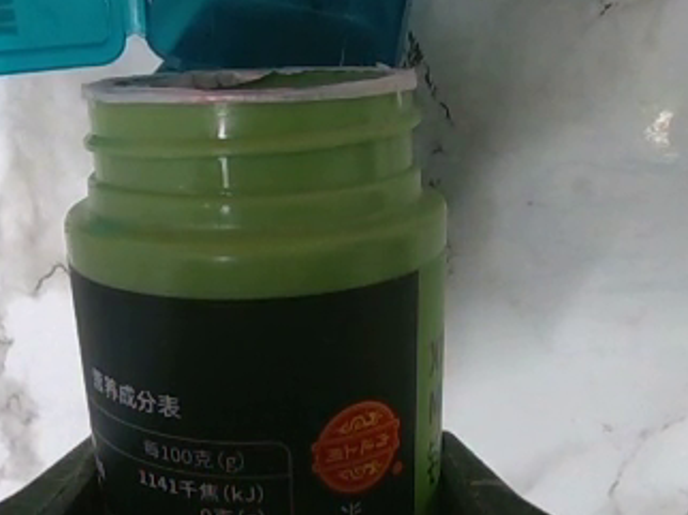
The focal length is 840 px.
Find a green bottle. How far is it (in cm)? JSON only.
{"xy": [257, 347], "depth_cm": 9.3}
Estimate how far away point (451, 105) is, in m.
0.15
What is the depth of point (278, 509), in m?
0.10
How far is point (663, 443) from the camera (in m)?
0.20
